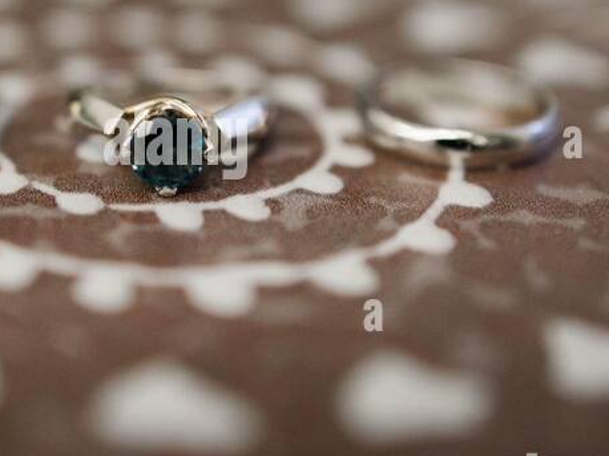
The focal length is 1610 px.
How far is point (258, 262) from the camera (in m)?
0.142
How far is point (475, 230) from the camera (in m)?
0.148
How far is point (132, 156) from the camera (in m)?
0.151
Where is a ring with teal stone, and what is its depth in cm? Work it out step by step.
Position in the image: (176, 129)
Edges: (73, 124), (266, 129)
Apparent size = sqrt((266 - 73)^2 + (129 - 124)^2) = 193 px
Actual size: about 1.8 cm
Distance from the camera = focal length * actual size / apparent size = 1610 * 1.8 / 193 = 15.0 cm
